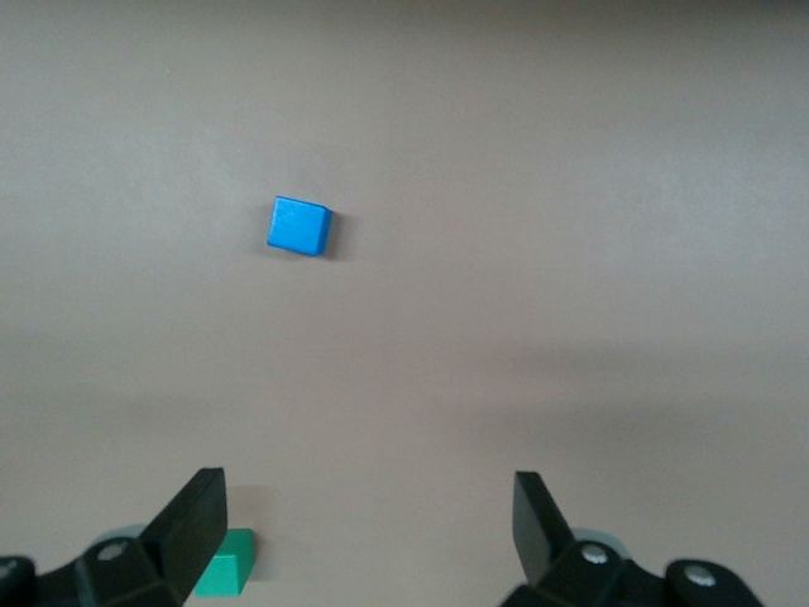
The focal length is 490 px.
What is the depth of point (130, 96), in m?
0.50
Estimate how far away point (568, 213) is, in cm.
51.9
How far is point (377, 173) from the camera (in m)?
0.51
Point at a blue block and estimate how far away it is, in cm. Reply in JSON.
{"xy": [300, 226], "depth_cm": 47.4}
